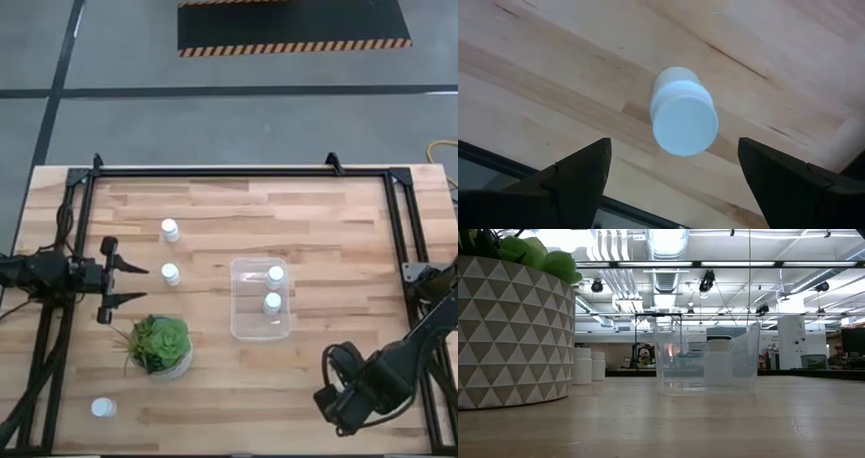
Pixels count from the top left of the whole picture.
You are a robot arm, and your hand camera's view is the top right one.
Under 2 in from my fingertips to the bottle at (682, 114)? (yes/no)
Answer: Yes.
